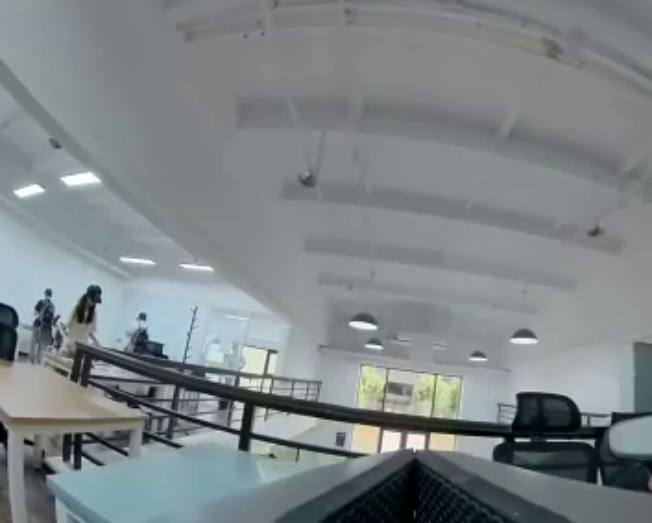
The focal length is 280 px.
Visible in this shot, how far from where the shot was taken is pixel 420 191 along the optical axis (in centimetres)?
393.5

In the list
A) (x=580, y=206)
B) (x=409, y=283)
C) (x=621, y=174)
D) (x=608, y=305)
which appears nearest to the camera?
(x=621, y=174)

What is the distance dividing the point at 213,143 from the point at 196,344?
162.09 inches

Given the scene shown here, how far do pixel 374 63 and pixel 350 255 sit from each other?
12.211ft

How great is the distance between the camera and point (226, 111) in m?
3.116

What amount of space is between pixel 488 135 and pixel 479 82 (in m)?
0.611

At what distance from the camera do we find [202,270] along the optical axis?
6295mm

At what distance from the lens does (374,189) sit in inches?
166.32

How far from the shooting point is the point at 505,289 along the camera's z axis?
17.270 ft

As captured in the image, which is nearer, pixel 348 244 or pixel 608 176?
pixel 608 176

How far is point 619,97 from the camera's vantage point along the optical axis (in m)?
1.506

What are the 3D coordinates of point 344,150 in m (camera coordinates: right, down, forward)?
(0.193, -1.437, 3.643)

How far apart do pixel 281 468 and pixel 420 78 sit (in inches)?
120.13

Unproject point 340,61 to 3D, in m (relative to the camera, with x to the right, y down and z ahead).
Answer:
(0.035, -1.867, 2.460)

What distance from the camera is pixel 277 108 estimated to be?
10.379 ft

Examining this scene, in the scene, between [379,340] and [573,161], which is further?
[379,340]

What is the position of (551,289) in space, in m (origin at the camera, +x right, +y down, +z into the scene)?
(4.665, 0.424, 4.589)

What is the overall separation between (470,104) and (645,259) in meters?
3.840

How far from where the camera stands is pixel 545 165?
2361mm

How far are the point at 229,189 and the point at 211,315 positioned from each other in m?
3.341

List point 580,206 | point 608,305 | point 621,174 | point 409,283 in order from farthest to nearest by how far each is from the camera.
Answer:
point 409,283 > point 608,305 > point 580,206 > point 621,174

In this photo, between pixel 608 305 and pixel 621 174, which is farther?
pixel 608 305

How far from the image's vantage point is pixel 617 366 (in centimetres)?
287.5
